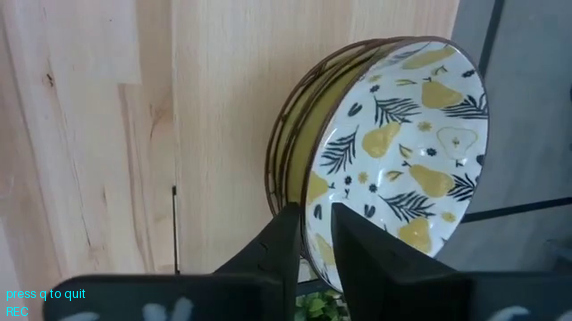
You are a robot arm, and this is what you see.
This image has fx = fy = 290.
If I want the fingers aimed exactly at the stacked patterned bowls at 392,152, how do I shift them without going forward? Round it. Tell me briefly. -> 2in right and 0in up, then it's aligned.
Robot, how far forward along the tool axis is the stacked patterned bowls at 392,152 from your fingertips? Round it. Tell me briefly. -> 2in from the fingertips.
